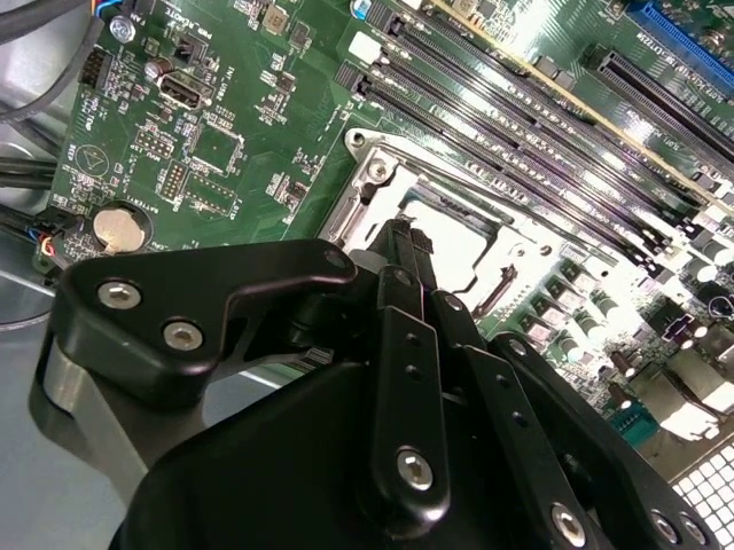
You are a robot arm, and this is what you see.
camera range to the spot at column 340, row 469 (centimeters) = 6.8
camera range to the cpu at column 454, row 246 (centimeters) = 18.7
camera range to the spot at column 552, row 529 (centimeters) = 6.3
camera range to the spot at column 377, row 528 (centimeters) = 6.2
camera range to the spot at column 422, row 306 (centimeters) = 11.7
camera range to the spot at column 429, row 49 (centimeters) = 15.6
